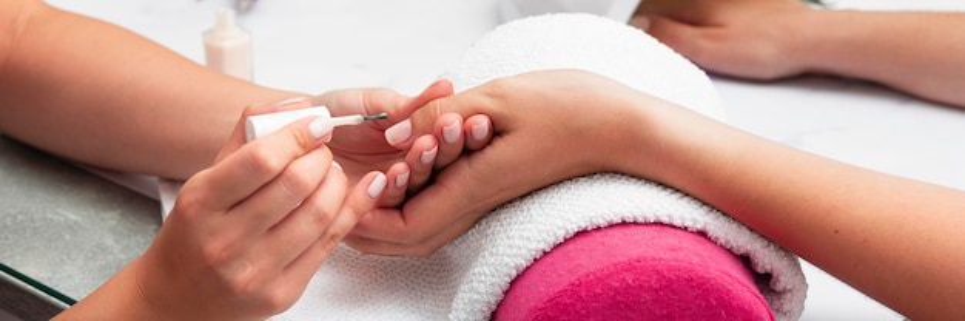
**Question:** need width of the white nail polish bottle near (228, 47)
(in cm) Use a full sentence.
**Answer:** From the image, the width of the white nail polish bottle near (228, 47) is estimated at 2.6 centimeters.

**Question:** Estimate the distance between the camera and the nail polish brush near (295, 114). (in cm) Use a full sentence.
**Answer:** Measured from the camera, the nail polish brush near (295, 114) is 76.1 centimeters away.

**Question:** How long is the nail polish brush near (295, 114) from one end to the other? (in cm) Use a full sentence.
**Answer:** The estimated length of the nail polish brush near (295, 114) is 6.0 centimeters.

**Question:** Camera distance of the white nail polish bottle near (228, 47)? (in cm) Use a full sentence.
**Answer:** The estimated depth of the white nail polish bottle near (228, 47) from the camera is 101.9 centimeters.

